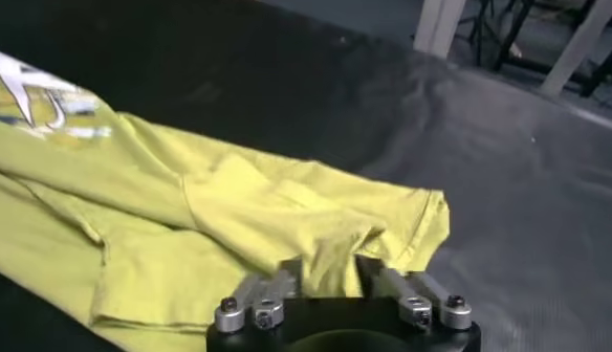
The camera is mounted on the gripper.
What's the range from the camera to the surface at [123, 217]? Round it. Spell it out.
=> Thirty-two centimetres.
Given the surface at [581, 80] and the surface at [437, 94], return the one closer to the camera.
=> The surface at [437, 94].
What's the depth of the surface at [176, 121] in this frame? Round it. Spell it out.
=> Forty-six centimetres.
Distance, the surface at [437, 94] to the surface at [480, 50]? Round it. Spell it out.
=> Two hundred two centimetres.
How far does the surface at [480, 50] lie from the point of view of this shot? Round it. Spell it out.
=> Two hundred sixteen centimetres.
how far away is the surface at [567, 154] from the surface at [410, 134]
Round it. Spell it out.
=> Eighteen centimetres.
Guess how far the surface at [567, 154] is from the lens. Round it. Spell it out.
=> Forty centimetres.
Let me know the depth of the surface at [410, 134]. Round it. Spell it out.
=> Forty-three centimetres.
